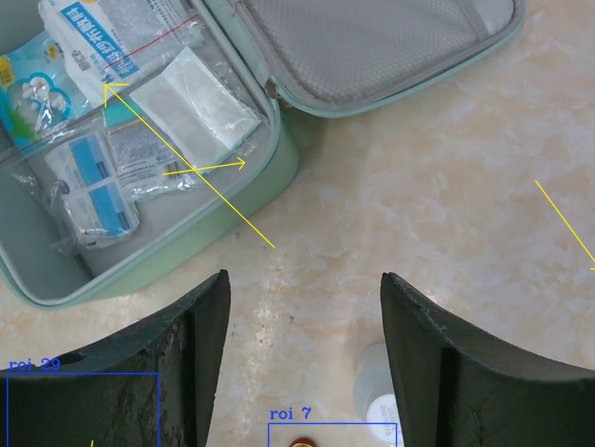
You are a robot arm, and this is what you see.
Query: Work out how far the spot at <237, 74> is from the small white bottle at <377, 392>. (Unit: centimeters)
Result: 27.0cm
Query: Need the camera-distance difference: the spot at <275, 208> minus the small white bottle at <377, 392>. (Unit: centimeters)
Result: 11.4cm
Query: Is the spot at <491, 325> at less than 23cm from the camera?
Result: nope
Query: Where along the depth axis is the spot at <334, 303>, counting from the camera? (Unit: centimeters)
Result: 33.2cm
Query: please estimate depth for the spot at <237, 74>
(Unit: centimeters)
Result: 34.6cm
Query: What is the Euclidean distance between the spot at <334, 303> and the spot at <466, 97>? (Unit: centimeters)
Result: 20.3cm
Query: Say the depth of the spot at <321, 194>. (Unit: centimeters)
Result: 34.0cm
